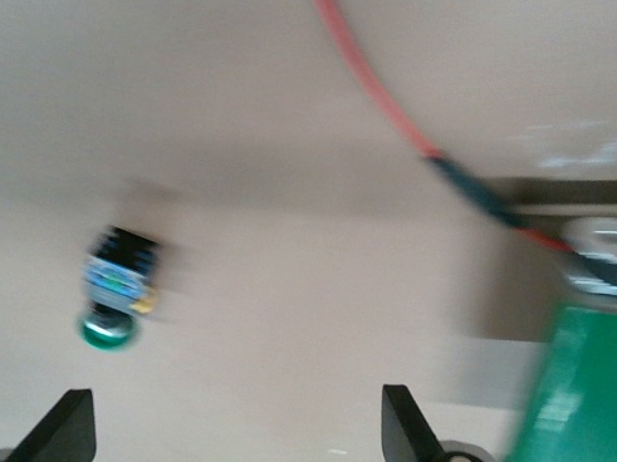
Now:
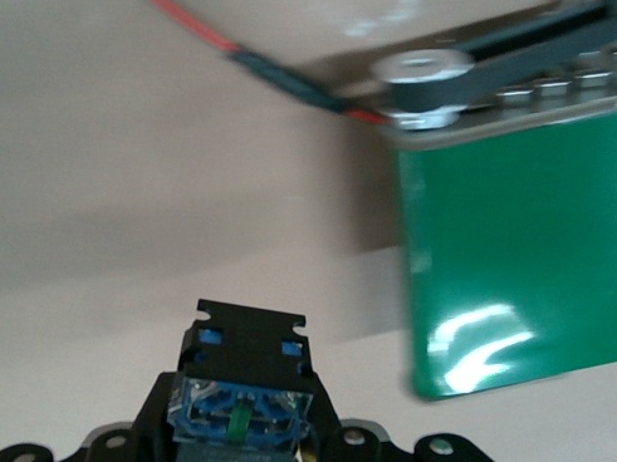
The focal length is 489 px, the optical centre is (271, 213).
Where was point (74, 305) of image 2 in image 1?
[218, 311]
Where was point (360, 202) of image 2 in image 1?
[498, 298]
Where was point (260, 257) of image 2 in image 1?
[390, 318]
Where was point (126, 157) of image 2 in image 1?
[306, 214]
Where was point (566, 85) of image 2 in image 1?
out of view
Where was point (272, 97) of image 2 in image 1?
[452, 198]
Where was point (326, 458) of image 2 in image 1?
on the gripper
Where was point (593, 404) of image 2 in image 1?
out of view
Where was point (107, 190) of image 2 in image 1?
[280, 234]
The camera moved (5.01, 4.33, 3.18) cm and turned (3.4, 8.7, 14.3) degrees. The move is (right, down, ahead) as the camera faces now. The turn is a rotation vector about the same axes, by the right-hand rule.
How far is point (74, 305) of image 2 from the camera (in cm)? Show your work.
Same point in image 1: (218, 311)
Lens distortion: small
With the camera's turn undone = (218, 311) rotated by (-3.4, -8.7, -14.3) degrees = (171, 364)
Parallax in x = 171 − 74 = 97 px
Pixels from centre = 171 − 271 = -100 px
Depth = (focal length × move right − pixels from centre × move ahead) / parallax = (489 × 5.01 − (-100) × 3.18) / 97 = (2449.89 − (-318)) / 97 = 2767.89 / 97 = 28.5 cm
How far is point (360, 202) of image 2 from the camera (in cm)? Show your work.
Same point in image 1: (498, 298)
Lens distortion: small
With the camera's turn undone = (498, 298) rotated by (-3.4, -8.7, -14.3) degrees = (432, 275)
Parallax in y = 275 − 202 = 73 px
Pixels from centre = 275 − 213 = 62 px
Depth = (focal length × move down − pixels from centre × move ahead) / parallax = (489 × 4.33 − 62 × 3.18) / 73 = (2117.37 − 197.16) / 73 = 1920.21 / 73 = 26.3 cm
